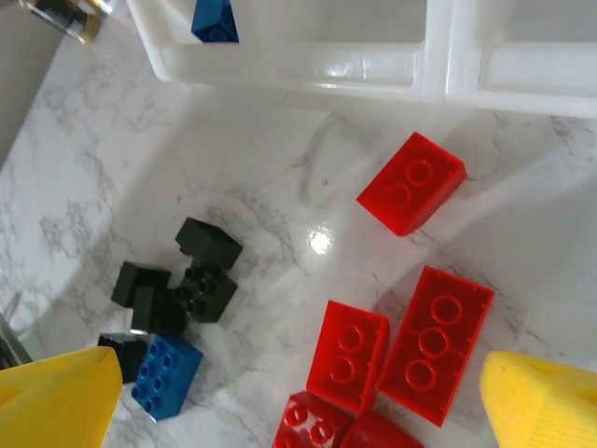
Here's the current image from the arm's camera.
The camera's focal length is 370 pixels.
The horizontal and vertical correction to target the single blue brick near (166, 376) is 9.0 cm left and 12.0 cm down.
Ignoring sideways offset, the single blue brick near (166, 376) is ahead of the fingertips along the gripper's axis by 10.9 cm.
